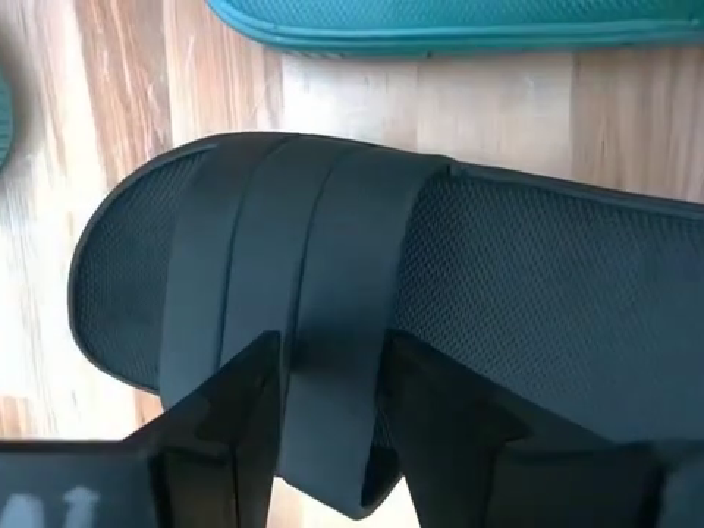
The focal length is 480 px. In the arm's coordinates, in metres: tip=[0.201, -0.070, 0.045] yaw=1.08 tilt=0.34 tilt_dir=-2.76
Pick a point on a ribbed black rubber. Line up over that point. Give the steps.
Ribbed black rubber: pixel (578, 285)
Where the gripper would land: (335, 351)
Offset right in the picture ≈ 0.059 m
Offset up in the picture ≈ 0.012 m
Picture right, in the arm's axes = (cos(yaw), sin(yaw)) = (cos(1.08), sin(1.08)) = (0.471, 0.882)
Picture up, in the arm's axes = (-sin(yaw), cos(yaw)) = (-0.882, 0.471)
Move = offset right * picture right + offset up * picture up = 0.059 * (0.471, 0.882) + 0.012 * (-0.882, 0.471) = (0.017, 0.058) m
Goal = tip + move = (0.201, -0.070) + (0.017, 0.058) = (0.218, -0.012) m
Length of the move = sqrt(0.017^2 + 0.058^2) = 0.060 m
Lined up before moving (within 0.02 m)? 0.060 >= 0.02, so no
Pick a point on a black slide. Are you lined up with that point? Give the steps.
Black slide: pixel (321, 239)
Where the gripper would land: (335, 351)
Offset right in the picture ≈ -0.003 m
Offset up in the picture ≈ 0.025 m
Picture right, in the arm's axes = (cos(yaw), sin(yaw)) = (cos(1.08), sin(1.08)) = (0.471, 0.882)
Picture up, in the arm's axes = (-sin(yaw), cos(yaw)) = (-0.882, 0.471)
Move = offset right * picture right + offset up * picture up = -0.003 * (0.471, 0.882) + 0.025 * (-0.882, 0.471) = (-0.023, 0.009) m
Goal = tip + move = (0.201, -0.070) + (-0.023, 0.009) = (0.178, -0.061) m
Length of the move = sqrt((-0.023)^2 + 0.009^2) = 0.025 m
Lined up (within 0.02 m)? 0.025 >= 0.02, so no
